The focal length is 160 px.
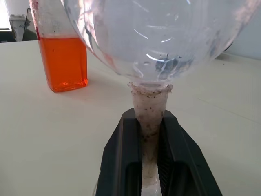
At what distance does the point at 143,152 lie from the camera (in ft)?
0.253

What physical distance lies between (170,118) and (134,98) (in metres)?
0.021

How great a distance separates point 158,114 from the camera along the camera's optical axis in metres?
0.070

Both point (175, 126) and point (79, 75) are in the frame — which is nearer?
point (175, 126)

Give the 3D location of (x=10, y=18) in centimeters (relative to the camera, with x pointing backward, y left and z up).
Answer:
(-89.4, 66.3, 44.5)

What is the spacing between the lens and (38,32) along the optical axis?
20.0cm

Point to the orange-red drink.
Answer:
[63,60]

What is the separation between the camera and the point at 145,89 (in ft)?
0.214

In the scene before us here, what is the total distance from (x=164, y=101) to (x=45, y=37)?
0.638 ft

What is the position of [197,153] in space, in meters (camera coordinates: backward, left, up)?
(-0.062, -0.027, -0.021)

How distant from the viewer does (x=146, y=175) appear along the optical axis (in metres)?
0.085

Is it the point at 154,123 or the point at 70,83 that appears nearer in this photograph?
the point at 154,123

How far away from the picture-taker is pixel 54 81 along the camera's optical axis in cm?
22.7

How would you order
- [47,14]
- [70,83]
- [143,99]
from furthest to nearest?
[70,83]
[47,14]
[143,99]

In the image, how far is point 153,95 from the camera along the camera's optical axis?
0.066m

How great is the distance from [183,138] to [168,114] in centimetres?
1.5

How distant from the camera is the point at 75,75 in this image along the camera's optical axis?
0.239 meters

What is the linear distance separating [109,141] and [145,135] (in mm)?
17
